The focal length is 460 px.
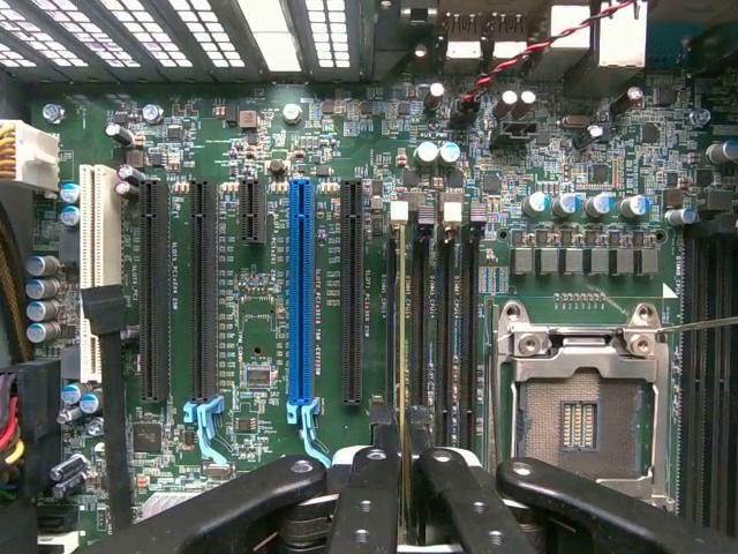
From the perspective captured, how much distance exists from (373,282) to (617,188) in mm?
111

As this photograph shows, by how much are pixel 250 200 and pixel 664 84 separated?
18.2 cm

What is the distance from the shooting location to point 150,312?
187mm

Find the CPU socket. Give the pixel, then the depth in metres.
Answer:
(582, 394), 0.190 metres

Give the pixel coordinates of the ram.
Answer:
(404,347)

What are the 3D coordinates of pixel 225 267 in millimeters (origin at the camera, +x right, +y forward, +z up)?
(-60, 193, 7)

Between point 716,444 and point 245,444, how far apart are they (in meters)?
0.200

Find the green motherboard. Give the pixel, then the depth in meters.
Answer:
[255, 347], 0.193 meters

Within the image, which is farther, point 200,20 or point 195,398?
point 195,398

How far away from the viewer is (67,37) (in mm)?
156

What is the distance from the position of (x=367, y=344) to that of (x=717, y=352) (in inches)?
5.76

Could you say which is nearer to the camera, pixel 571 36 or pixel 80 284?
pixel 571 36

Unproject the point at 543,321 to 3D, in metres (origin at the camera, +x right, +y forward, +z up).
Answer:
(0.075, 0.193, -0.017)

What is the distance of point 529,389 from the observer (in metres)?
0.190

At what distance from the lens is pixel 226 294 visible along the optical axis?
19.3 centimetres

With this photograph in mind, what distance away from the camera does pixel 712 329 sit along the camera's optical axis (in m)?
0.192

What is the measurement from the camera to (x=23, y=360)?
189 millimetres

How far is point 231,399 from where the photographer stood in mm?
194

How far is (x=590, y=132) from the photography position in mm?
180
